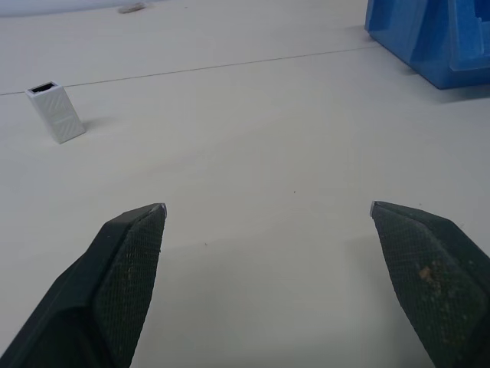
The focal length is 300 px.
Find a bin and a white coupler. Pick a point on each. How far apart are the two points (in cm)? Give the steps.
Bin: pixel (432, 38), depth ≈ 20.7 cm
White coupler: pixel (55, 113), depth ≈ 19.6 cm
Offset in the image plane ≈ 26.1 cm
Depth offset = 20.7 - 19.6 = 1.1 cm
Total distance = sqrt(offset in the image plane^2 + depth offset^2) = sqrt(26.1^2 + 1.1^2) = 26.1 cm
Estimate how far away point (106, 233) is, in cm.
7.2
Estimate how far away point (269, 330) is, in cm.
9.7
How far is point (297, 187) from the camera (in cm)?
14.9
